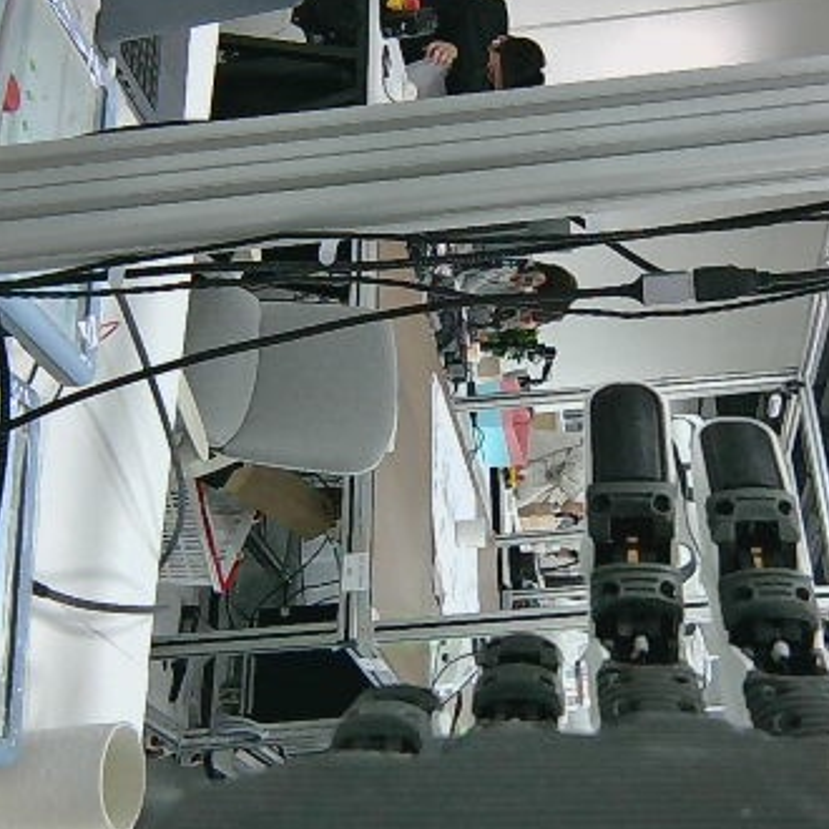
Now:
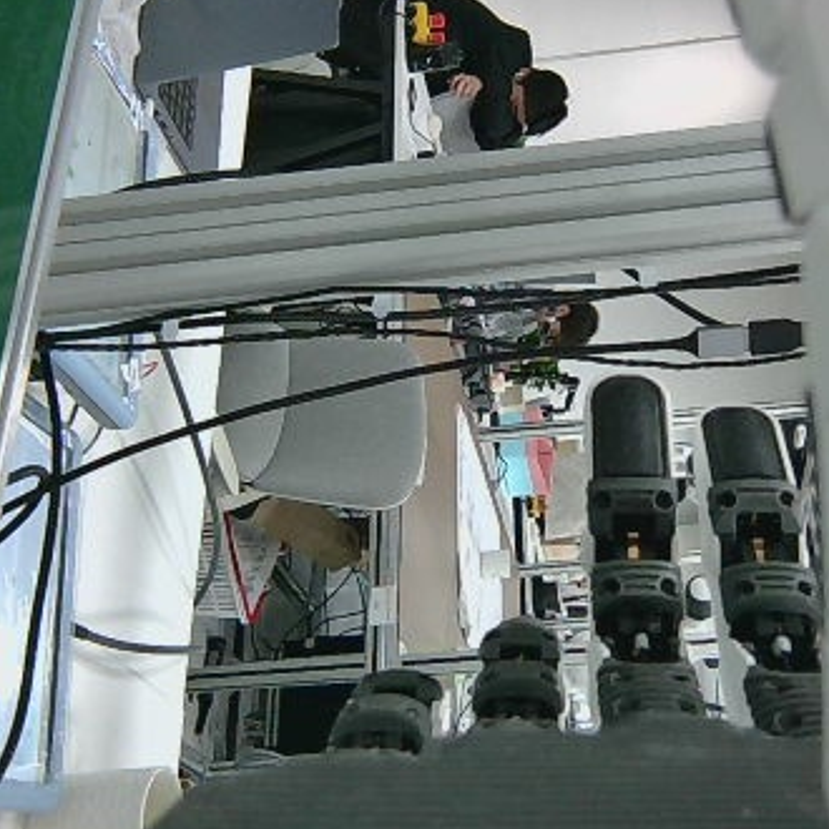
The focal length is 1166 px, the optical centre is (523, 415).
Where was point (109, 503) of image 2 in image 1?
[69, 462]
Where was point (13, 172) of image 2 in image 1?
out of view
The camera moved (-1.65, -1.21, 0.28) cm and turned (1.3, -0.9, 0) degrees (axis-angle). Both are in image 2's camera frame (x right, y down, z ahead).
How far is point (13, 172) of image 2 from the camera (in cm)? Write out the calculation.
Match in image 1: out of view, so can't triangulate
Depth by eye: about 38.9 cm
